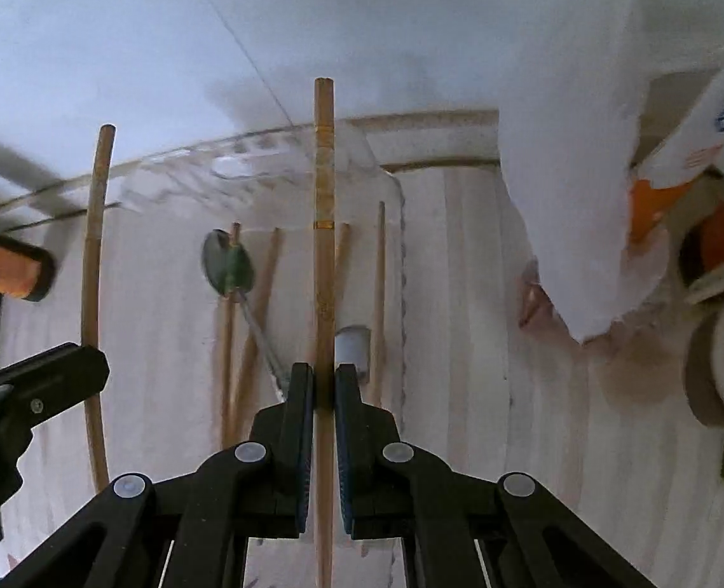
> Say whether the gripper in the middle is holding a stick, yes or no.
Yes, it is.
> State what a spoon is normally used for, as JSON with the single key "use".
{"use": "stirring, scooping or eating food"}
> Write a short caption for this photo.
Gripper holding a wooden stick above a clear container
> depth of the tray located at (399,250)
26.4 cm
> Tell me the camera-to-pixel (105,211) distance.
32.6 cm
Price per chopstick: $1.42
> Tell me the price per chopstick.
$1.42
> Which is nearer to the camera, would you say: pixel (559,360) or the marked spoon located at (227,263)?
Pixel (559,360)
